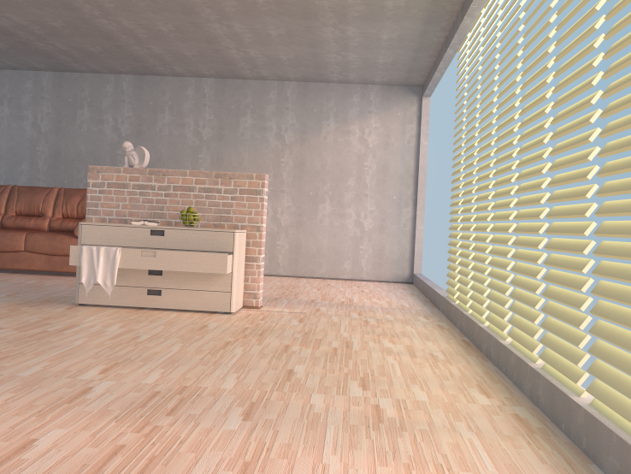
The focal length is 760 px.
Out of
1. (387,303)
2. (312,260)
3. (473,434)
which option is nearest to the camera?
(473,434)

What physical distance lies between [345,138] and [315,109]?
53cm

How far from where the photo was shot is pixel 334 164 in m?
9.53

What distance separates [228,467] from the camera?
83.0 inches

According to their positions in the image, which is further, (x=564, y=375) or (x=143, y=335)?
(x=143, y=335)

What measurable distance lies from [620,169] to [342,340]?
100 inches

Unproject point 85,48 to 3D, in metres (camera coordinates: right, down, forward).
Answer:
(-2.51, -2.05, 8.22)

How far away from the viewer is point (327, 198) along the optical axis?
9542mm

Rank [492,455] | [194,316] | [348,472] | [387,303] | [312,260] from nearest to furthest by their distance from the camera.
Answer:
[348,472] → [492,455] → [194,316] → [387,303] → [312,260]

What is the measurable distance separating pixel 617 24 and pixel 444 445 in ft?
4.74

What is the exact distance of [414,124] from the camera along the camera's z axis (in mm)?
9472

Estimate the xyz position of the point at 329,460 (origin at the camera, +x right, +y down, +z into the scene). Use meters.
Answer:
(0.04, 0.65, 2.22)

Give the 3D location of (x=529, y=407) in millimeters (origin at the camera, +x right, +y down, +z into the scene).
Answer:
(850, 676, 3022)

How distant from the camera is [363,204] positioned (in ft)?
31.2

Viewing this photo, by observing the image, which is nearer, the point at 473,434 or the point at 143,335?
the point at 473,434

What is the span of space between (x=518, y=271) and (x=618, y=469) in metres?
1.56

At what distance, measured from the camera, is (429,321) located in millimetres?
5707

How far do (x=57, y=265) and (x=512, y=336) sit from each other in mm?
5631

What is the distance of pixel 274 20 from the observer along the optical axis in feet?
22.0

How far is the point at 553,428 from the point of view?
2720mm

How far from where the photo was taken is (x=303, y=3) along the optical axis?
6139 mm

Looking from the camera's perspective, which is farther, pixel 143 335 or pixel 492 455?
pixel 143 335

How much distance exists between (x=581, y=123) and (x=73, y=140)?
8141 mm
